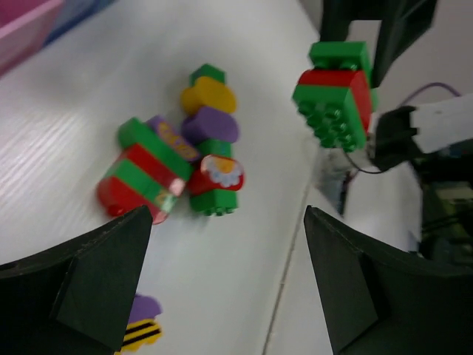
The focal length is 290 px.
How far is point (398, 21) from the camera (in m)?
0.174
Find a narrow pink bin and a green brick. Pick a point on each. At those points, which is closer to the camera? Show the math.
Narrow pink bin: pixel (26, 20), depth: about 17.7 cm
Green brick: pixel (134, 132), depth: about 26.4 cm
Comparison: 17.7 < 26.4
Closer to the camera: narrow pink bin
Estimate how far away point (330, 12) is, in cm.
18.4
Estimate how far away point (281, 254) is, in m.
0.433
